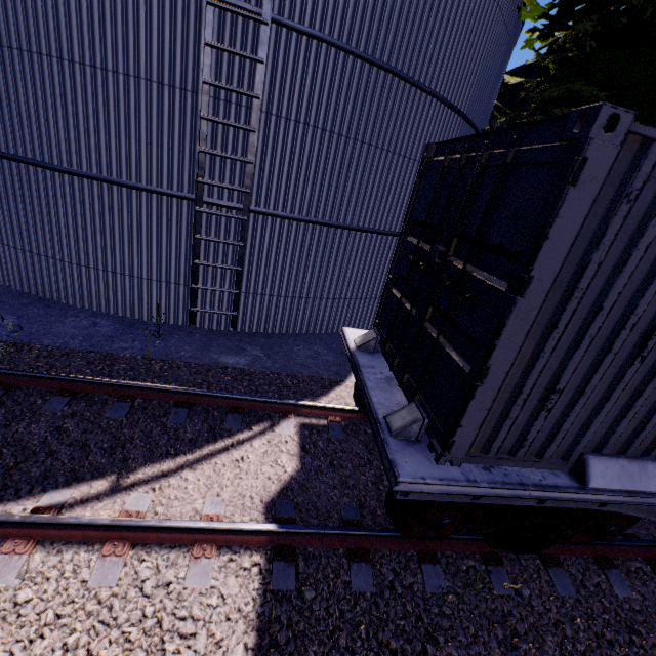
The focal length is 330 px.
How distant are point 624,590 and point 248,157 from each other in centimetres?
817

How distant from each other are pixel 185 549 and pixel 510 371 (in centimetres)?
335

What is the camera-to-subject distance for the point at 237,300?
23.6ft

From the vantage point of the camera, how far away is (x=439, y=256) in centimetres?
338

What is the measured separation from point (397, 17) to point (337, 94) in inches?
68.9

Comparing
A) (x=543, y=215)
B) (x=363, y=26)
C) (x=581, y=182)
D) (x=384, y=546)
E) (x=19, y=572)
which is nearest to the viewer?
(x=581, y=182)

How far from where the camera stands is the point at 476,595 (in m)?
3.36

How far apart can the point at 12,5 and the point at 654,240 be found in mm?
9206

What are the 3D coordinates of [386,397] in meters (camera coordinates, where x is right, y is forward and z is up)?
(0.65, 3.59, -0.76)

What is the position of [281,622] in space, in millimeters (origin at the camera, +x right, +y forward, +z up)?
(-403, 2834, -2546)

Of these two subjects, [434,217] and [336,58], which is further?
[336,58]

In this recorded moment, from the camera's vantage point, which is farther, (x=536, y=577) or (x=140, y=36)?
(x=140, y=36)

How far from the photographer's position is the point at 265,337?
7.83 metres

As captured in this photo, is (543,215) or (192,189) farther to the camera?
(192,189)

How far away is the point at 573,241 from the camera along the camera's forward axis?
2.13m

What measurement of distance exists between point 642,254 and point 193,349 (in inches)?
263

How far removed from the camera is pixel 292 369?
6.79 metres

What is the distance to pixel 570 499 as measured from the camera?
2.92 metres

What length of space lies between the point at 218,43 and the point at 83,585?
7.48 metres

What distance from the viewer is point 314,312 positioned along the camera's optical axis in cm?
834

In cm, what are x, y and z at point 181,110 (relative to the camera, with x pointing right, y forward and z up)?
(-260, 583, 387)

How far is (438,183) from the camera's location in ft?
11.7

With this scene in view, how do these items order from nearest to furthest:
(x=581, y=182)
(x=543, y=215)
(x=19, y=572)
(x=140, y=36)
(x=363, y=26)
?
(x=581, y=182)
(x=543, y=215)
(x=19, y=572)
(x=140, y=36)
(x=363, y=26)
